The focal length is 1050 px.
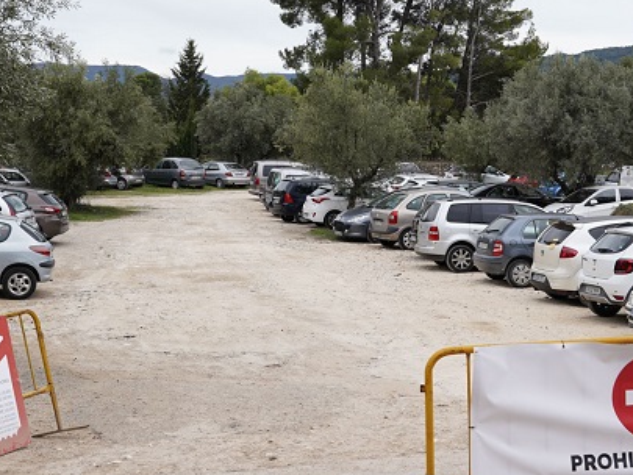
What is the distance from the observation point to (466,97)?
61285 millimetres

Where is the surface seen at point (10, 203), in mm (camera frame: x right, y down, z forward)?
(-7456, -827, 26107)

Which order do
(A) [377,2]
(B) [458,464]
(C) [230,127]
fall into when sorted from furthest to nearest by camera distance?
1. (C) [230,127]
2. (A) [377,2]
3. (B) [458,464]

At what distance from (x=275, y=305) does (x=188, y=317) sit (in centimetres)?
190

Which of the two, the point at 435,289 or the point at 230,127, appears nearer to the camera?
the point at 435,289

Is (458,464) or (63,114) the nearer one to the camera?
(458,464)

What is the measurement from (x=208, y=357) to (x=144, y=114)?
3099 cm

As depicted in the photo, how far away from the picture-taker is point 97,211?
4301cm

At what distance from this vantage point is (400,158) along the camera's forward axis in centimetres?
3548

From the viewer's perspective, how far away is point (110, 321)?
16.4 meters

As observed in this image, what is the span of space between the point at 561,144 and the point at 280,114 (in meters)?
39.1

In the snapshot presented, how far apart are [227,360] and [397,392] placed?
2.92 m

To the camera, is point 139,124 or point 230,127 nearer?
point 139,124

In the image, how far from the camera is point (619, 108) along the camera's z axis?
1292 inches

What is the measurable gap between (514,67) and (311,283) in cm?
4288

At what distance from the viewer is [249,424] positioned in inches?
387

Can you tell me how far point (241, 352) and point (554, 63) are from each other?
23711 millimetres

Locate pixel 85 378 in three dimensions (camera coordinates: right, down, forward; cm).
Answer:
(-260, 159, 1206)

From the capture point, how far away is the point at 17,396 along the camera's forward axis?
9.14 metres

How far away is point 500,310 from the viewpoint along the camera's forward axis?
56.4ft

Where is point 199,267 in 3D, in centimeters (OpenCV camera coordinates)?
(-263, 68, 2389)

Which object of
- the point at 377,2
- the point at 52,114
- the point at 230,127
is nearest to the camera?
the point at 52,114

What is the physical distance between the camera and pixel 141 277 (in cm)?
2213
